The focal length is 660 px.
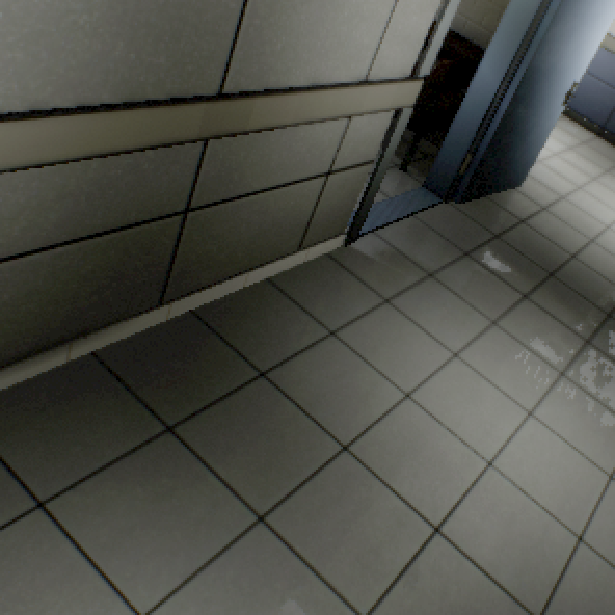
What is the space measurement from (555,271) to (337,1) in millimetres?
2902

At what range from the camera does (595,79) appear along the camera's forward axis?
7628mm

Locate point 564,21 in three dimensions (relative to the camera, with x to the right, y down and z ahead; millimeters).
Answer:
(1746, -1954, 4137)

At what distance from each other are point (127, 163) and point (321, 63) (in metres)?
0.93

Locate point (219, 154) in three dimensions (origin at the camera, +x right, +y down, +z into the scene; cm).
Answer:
(-33, -61, 269)

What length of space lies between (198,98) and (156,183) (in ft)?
1.24

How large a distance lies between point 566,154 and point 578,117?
1.46 metres

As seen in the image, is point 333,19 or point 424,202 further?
point 424,202

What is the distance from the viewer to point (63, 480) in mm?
2480

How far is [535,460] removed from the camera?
3.16 meters

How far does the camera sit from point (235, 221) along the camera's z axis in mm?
3089

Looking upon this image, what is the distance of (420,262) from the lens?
420 centimetres

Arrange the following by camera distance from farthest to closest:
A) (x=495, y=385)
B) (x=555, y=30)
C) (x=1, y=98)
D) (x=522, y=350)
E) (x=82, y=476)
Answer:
(x=555, y=30) > (x=522, y=350) > (x=495, y=385) > (x=82, y=476) > (x=1, y=98)

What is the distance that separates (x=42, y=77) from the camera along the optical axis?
194cm

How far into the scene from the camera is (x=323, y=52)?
8.95ft

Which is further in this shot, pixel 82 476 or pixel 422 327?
pixel 422 327

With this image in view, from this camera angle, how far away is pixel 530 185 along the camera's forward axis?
581 centimetres

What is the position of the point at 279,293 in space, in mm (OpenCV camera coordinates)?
(-117, -85, 3550)

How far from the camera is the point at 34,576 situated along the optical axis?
7.33ft

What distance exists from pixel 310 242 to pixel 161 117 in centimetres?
160

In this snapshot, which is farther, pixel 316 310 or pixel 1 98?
pixel 316 310

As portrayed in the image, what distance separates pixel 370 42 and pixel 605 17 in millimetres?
2730

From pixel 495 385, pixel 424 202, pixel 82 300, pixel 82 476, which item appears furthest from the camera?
pixel 424 202
